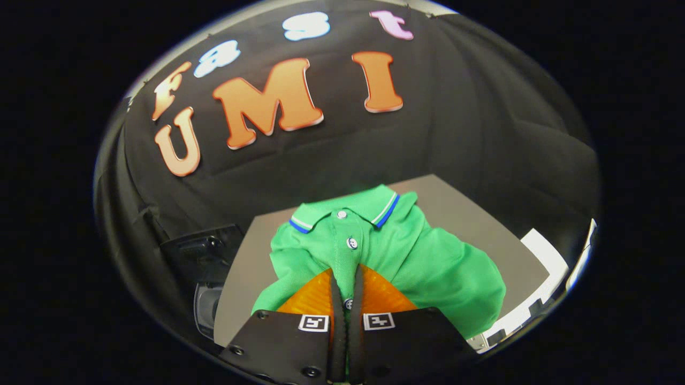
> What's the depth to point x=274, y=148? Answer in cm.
Approximately 58.6 cm.
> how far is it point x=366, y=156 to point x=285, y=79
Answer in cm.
It's about 47.8 cm.
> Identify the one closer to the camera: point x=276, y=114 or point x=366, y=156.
Closer: point x=276, y=114
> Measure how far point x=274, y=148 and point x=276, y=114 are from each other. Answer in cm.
Roughly 15.1 cm.
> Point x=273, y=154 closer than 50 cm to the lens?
No
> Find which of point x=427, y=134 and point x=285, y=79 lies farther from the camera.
Farther: point x=427, y=134
